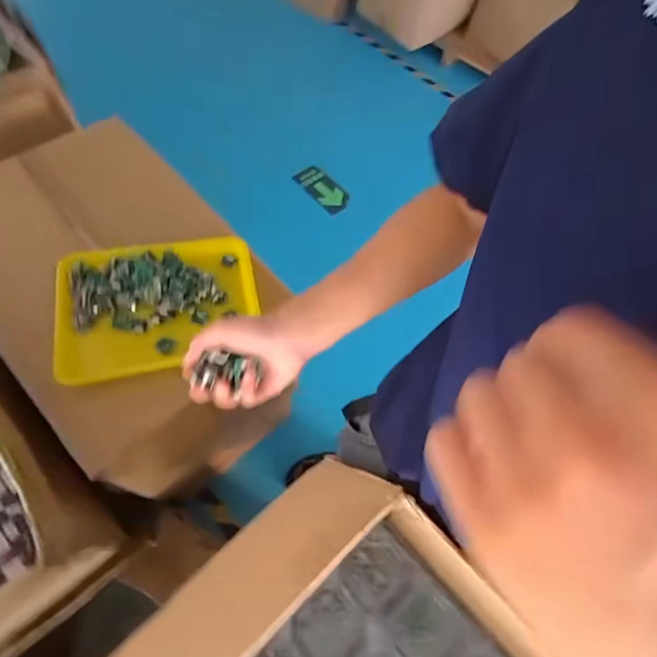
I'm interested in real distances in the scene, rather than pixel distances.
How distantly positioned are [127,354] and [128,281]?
131 mm

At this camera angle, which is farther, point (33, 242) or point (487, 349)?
point (33, 242)

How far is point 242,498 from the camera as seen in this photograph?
1270mm

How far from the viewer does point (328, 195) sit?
1840 mm

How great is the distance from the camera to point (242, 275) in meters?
0.794

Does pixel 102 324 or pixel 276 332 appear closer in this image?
pixel 276 332

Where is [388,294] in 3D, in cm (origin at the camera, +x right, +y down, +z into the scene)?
(6.3, -3.6, 44.0)

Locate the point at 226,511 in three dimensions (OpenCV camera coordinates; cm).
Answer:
(-30.8, 55.2, 125.3)

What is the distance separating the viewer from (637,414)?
0.110 metres

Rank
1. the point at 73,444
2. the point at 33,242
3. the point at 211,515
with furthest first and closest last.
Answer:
the point at 211,515
the point at 33,242
the point at 73,444

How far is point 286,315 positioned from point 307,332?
2.7 centimetres

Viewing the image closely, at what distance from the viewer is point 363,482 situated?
0.458 metres

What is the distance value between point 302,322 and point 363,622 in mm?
355

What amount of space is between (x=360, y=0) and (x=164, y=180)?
2.212 meters

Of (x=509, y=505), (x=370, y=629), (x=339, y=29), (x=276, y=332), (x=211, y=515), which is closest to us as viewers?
(x=509, y=505)

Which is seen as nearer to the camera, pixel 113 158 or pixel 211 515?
pixel 113 158

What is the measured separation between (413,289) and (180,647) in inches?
17.18

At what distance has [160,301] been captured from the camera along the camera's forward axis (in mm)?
721

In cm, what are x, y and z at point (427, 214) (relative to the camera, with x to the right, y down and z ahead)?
(10.3, -11.9, 43.2)

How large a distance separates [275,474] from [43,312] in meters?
0.770

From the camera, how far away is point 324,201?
6.029ft

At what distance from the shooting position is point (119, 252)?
29.28 inches

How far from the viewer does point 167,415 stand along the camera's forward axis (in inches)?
25.85
